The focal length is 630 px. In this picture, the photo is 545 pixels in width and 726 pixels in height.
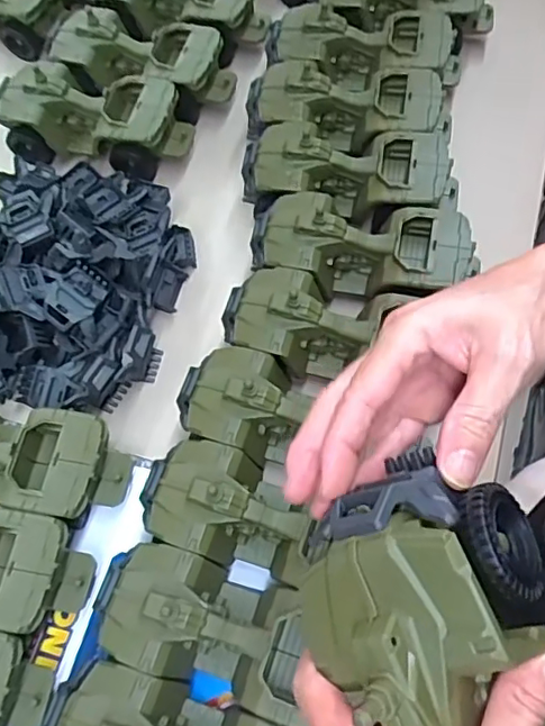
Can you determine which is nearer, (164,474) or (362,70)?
(164,474)

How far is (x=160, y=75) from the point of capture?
61.6 cm

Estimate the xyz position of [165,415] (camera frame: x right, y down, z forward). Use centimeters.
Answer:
(-9.4, 4.6, 56.0)

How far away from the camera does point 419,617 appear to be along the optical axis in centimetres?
21.5

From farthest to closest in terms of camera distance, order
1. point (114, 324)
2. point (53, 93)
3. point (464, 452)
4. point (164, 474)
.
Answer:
point (53, 93) > point (114, 324) > point (164, 474) > point (464, 452)

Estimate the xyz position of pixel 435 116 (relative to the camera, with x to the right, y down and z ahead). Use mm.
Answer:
(148, -224, 575)

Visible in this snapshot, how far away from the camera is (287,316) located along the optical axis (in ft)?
1.627

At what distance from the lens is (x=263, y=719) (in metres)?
0.394

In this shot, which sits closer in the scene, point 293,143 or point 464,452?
point 464,452

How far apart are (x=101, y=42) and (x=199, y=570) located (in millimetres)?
514

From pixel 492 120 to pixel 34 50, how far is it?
596 millimetres

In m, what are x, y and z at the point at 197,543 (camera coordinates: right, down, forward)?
(-0.052, 0.125, 0.438)

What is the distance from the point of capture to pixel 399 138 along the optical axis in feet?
1.865

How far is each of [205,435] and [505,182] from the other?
0.707 metres

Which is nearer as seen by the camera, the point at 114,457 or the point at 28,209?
the point at 114,457

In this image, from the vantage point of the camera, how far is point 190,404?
1.581 ft

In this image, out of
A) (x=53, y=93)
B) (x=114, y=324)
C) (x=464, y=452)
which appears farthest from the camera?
(x=53, y=93)

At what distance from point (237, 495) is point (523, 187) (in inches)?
29.53

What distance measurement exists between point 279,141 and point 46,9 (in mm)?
317

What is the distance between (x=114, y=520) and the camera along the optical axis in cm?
51.7

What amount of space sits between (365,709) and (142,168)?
0.557m

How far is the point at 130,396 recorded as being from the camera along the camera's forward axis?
562mm

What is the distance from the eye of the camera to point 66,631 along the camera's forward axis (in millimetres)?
484
